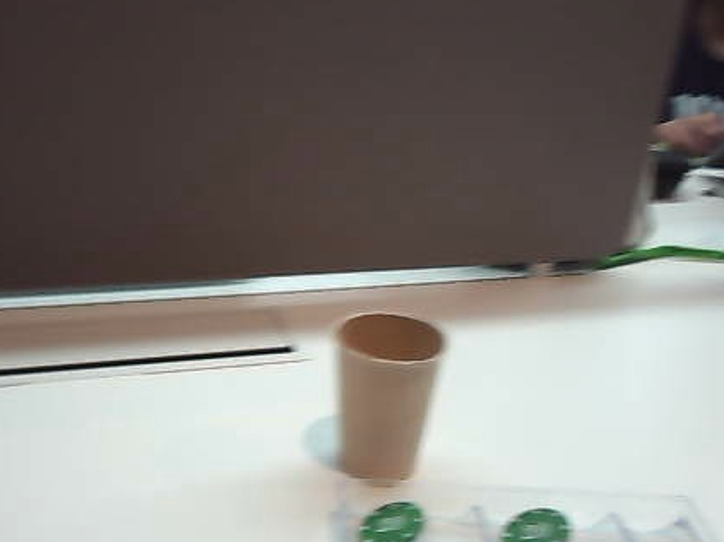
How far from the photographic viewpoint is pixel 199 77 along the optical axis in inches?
26.86

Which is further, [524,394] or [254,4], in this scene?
[254,4]

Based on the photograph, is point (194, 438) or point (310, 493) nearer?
point (310, 493)

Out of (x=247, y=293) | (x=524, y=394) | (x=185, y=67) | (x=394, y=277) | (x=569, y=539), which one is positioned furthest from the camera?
(x=394, y=277)

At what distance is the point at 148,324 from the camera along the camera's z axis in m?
0.696

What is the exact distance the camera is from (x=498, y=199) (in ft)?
2.713

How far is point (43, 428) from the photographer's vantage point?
1.711ft

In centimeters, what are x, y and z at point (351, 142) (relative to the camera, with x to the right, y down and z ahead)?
(-1.0, -12.2, 75.1)

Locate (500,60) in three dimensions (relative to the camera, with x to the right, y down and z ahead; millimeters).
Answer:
(131, -200, 769)

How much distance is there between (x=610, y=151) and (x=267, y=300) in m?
0.392

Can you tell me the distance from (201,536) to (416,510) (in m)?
0.124

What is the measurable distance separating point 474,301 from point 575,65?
25.0 cm

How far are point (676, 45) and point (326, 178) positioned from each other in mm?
381

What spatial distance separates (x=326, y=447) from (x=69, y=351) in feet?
0.825

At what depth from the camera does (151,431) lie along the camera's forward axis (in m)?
0.528

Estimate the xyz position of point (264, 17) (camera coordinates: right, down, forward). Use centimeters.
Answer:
(-8.5, -21.8, 68.3)

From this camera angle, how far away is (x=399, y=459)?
0.488m

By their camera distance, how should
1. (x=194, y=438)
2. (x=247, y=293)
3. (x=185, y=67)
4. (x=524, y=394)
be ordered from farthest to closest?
(x=247, y=293) > (x=185, y=67) > (x=524, y=394) > (x=194, y=438)

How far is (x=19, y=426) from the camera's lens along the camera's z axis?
1.710 ft

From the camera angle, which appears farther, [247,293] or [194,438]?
[247,293]

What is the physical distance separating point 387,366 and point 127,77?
14.66 inches

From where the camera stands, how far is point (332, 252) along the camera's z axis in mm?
787

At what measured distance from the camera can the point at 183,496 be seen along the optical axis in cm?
46.3
